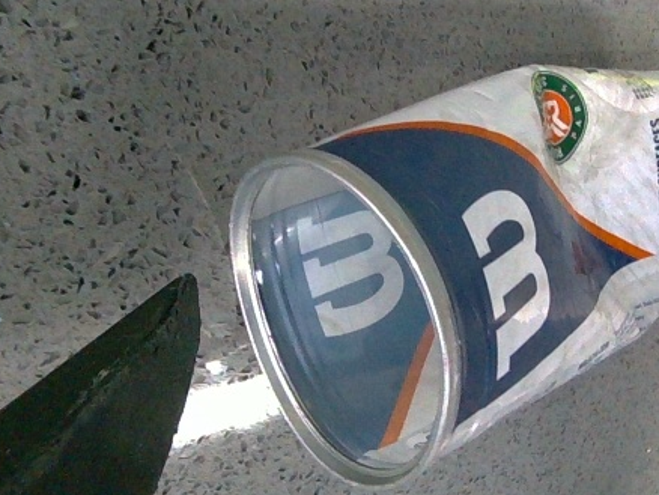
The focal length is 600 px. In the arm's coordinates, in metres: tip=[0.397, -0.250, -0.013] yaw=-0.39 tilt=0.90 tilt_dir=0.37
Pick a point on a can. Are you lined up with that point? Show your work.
Can: pixel (440, 261)
Where the gripper would land if lowered vertically: (424, 299)
Error right in the image: about 0.005 m
Error up in the image: about 0.006 m
Image right, in the arm's axes = (cos(yaw), sin(yaw)) = (cos(-0.39), sin(-0.39)) = (0.925, -0.380)
Image up, in the arm's axes = (-sin(yaw), cos(yaw)) = (0.380, 0.925)
Move = error right * image right + error up * image up = 0.005 * (0.925, -0.380) + 0.006 * (0.380, 0.925) = (0.007, 0.004) m
New position = tip + move = (0.397, -0.250) + (0.007, 0.004) = (0.404, -0.246) m
Distance to move = sqrt(0.007^2 + 0.004^2) = 0.008 m
Lined up (within 0.02 m)? 0.008 < 0.02, so yes
